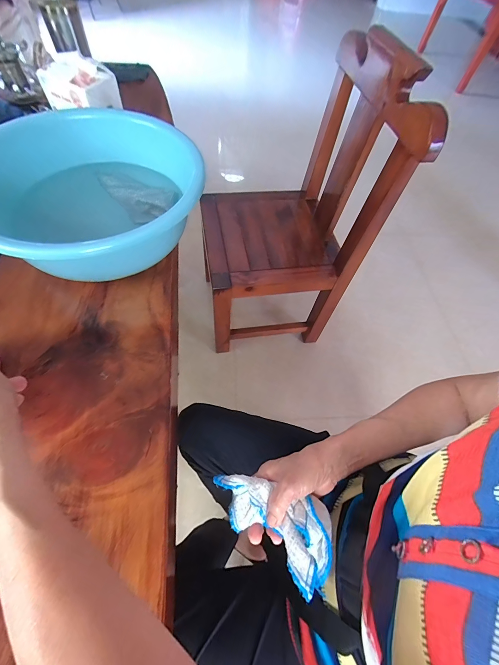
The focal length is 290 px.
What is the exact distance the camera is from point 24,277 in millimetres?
421

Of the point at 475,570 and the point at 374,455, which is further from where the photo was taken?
the point at 374,455

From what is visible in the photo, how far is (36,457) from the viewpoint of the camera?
301 mm

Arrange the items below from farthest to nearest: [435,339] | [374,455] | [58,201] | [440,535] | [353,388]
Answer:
[435,339] > [353,388] > [58,201] > [374,455] > [440,535]

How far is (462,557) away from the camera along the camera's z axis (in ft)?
0.639

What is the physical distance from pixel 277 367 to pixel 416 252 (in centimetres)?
102.4

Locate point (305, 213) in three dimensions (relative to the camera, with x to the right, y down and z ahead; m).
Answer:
(0.202, -0.426, 1.027)

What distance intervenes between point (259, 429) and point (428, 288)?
131.6 cm

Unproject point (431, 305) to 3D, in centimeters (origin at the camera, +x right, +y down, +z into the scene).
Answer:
(89.0, -13.2, 140.1)

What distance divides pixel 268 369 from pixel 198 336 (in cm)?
34.5

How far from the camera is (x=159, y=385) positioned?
35.5cm

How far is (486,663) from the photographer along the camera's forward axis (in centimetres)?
15.1

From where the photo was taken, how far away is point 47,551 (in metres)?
0.171

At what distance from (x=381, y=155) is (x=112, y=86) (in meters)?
0.622

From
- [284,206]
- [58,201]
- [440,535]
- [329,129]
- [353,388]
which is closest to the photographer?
[440,535]

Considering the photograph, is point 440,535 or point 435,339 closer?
point 440,535

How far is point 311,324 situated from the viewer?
117.7cm

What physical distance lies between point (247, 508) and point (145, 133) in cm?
56.1

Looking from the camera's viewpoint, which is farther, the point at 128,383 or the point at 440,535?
the point at 128,383

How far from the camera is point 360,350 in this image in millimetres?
1245

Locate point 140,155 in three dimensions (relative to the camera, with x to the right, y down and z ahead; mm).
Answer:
(-183, -296, 480)

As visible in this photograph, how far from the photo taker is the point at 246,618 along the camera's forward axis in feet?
1.420

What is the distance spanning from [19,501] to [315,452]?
10.73 inches
